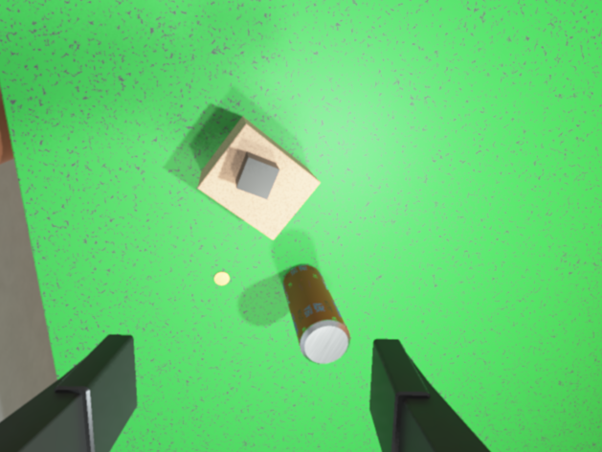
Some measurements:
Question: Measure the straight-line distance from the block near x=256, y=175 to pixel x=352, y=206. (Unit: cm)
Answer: ~17.7 cm

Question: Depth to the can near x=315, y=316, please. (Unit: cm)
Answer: ~41.5 cm

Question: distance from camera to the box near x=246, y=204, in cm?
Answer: ~40.8 cm

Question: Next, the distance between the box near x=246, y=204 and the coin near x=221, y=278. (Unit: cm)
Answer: ~14.1 cm

